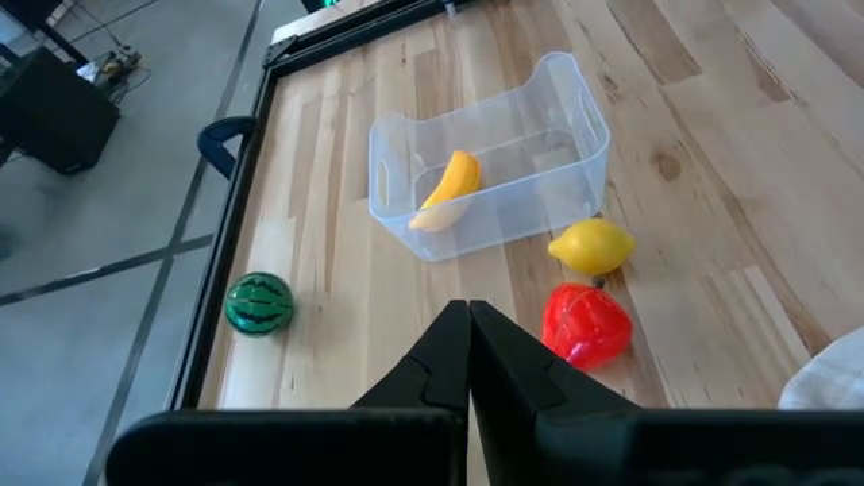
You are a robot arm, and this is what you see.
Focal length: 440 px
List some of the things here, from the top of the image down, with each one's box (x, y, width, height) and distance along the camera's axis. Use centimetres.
1. black box: [0, 47, 119, 129]; 278.6 cm
2. clear plastic bin: [369, 53, 241, 209]; 44.2 cm
3. yellow banana: [409, 150, 72, 82]; 41.0 cm
4. yellow lemon: [548, 219, 88, 58]; 32.2 cm
5. green watermelon: [225, 273, 69, 63]; 40.0 cm
6. red bell pepper: [543, 281, 90, 90]; 29.1 cm
7. white cloth: [778, 328, 86, 81]; 24.7 cm

